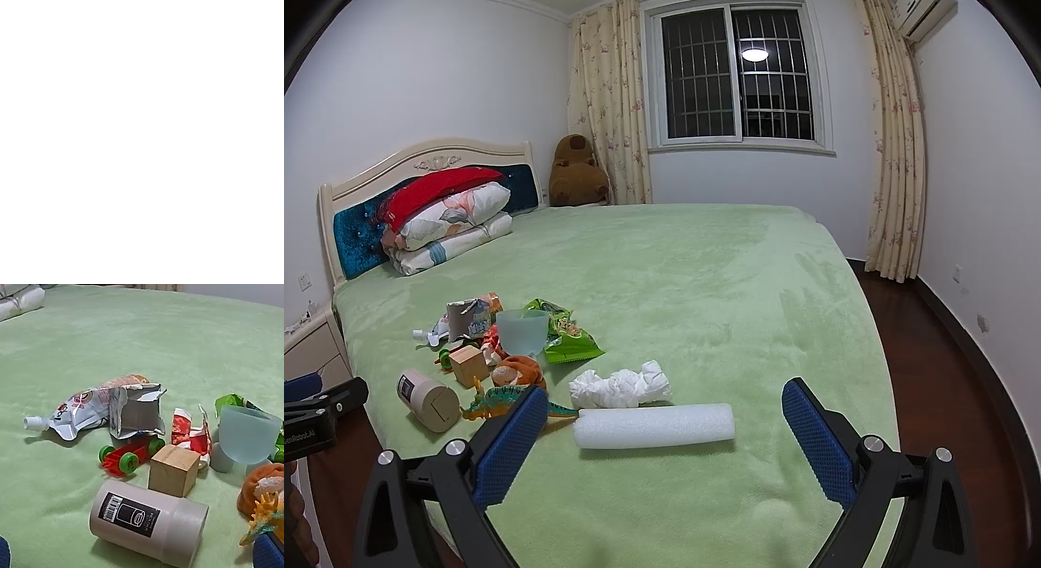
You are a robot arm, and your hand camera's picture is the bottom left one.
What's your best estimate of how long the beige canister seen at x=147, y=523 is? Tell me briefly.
Approximately 3.2 inches.
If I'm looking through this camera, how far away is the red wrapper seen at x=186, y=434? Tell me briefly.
Maybe 12.8 inches.
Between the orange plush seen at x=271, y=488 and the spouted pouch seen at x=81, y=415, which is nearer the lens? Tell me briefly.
Closer: the orange plush
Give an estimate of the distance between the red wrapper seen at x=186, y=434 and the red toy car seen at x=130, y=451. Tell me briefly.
approx 2.5 inches
